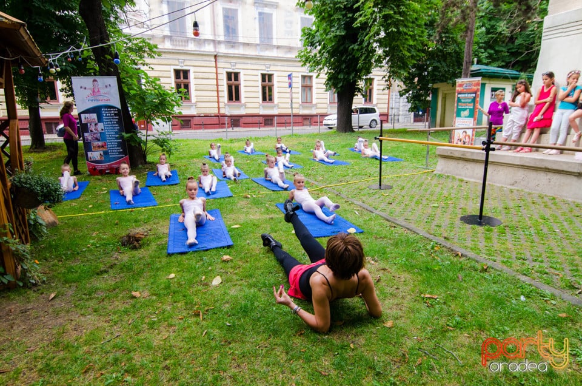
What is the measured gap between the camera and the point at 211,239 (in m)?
5.22

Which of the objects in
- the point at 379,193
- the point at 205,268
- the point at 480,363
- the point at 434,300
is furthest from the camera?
the point at 379,193

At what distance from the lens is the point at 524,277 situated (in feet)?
12.7

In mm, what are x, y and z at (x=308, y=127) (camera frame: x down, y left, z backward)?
(-5976, -1584, -30672)

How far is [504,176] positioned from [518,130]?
1.89 meters

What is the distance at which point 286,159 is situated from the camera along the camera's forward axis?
38.4ft

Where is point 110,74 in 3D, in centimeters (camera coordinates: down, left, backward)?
(-362, 556, -1028)

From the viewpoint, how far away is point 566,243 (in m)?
4.72

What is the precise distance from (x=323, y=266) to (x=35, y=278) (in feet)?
11.2

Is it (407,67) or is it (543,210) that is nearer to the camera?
(543,210)

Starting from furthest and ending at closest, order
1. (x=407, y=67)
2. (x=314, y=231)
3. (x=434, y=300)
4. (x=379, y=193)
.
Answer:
(x=407, y=67) → (x=379, y=193) → (x=314, y=231) → (x=434, y=300)

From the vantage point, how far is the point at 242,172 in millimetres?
10812

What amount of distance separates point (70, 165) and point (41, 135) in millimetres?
5153

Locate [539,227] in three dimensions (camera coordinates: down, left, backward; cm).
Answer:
(55, -400, -539)

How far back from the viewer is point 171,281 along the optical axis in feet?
13.2

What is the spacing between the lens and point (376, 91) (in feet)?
113

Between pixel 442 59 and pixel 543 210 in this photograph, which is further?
pixel 442 59

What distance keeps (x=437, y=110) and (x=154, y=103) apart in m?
21.0

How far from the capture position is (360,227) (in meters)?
5.70

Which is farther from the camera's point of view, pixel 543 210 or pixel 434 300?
pixel 543 210

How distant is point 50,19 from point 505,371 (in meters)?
15.3

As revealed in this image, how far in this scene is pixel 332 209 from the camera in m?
5.96

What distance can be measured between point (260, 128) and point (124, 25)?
12858mm
